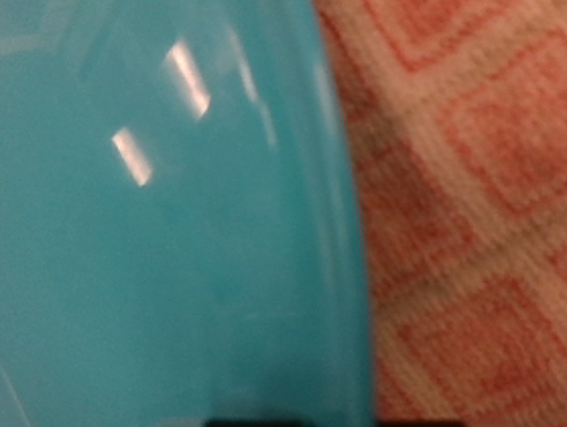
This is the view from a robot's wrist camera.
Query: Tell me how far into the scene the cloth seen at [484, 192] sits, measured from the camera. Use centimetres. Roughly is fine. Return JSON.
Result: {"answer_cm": 8}
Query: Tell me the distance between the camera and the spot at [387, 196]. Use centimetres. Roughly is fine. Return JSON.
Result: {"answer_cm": 9}
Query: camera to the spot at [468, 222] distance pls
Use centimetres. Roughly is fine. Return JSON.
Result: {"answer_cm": 8}
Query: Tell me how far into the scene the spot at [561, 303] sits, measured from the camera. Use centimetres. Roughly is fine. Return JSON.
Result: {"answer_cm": 8}
